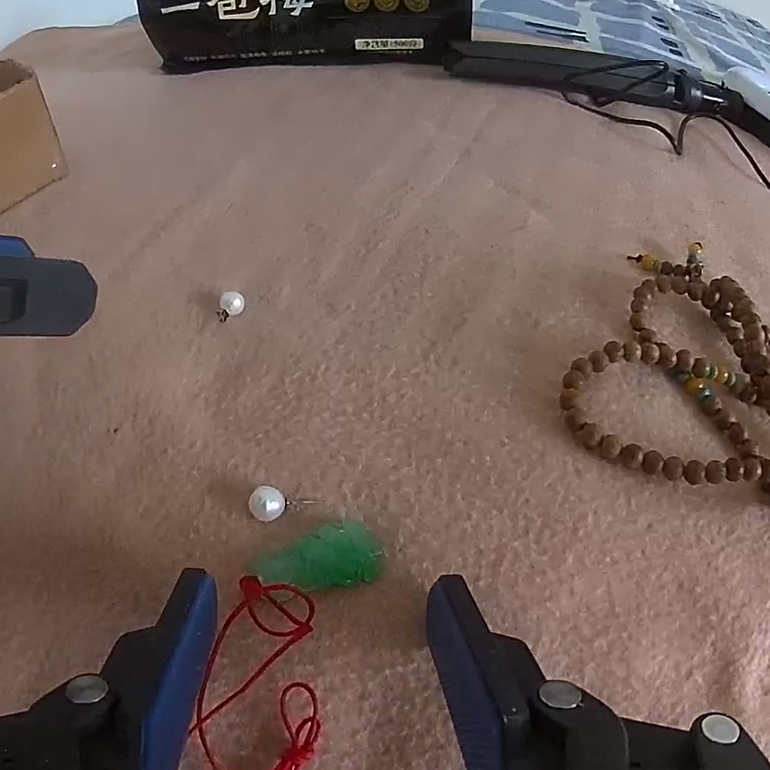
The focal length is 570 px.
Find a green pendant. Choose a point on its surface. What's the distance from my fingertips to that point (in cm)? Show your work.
Where the fingertips would meet: pixel (319, 590), depth ≈ 12.9 cm
Green pendant: pixel (325, 555), depth ≈ 13.4 cm
Ahead = object depth − fingertip depth = 13.4 − 12.9 = 0.5 cm
Right of the fingertips ≈ 0.1 cm
Down from the fingertips ≈ -0.7 cm
Total distance = √(ahead² + right² + down²) = √(0.5² + 0.1² + (-0.7)²) = 0.9 cm
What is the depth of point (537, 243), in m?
0.198
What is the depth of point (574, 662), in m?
0.113
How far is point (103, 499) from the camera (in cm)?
14.9
